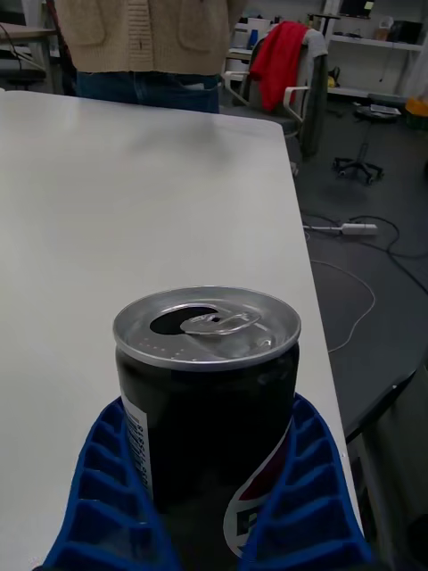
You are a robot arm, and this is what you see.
1. i need the depth for the surface at x=352, y=346
Use centimetres.
around 135.1 cm
2. Range to the surface at x=138, y=252 in centimetres?
around 31.6 cm
3. How far into the scene is the surface at x=75, y=229, counting from the camera in centimetres?
around 33.7 cm
4. From the camera, how far is the surface at x=376, y=163 in centimetres?
around 304.0 cm
5. Less than 500 cm between the lens and the surface at x=323, y=168?
yes
6. Looking at this photo, what's the depth of the surface at x=32, y=471 in centimetres?
around 16.5 cm
